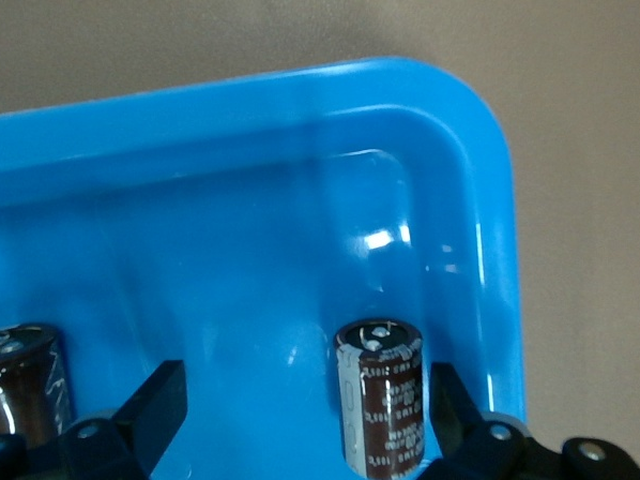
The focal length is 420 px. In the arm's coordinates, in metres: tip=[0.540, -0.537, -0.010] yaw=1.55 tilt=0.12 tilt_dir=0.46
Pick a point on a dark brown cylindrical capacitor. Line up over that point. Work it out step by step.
Dark brown cylindrical capacitor: pixel (377, 350)
Where the gripper would land: (308, 384)
Gap right in the picture ≈ 0.022 m
Gap up in the picture ≈ 0.029 m
Picture right, in the arm's axes = (cos(yaw), sin(yaw)) = (cos(1.55), sin(1.55)) = (0.021, 1.000)
Picture up, in the arm's axes = (-sin(yaw), cos(yaw)) = (-1.000, 0.021)
Move = gap right · picture right + gap up · picture up = 0.022 · (0.021, 1.000) + 0.029 · (-1.000, 0.021) = (-0.029, 0.023) m
Goal = tip + move = (0.540, -0.537) + (-0.029, 0.023) = (0.511, -0.514) m
Distance to move = √((-0.029)² + 0.023²) = 0.037 m
Lined up to begin with (within 0.02 m)? 0.037 ≥ 0.02, so no
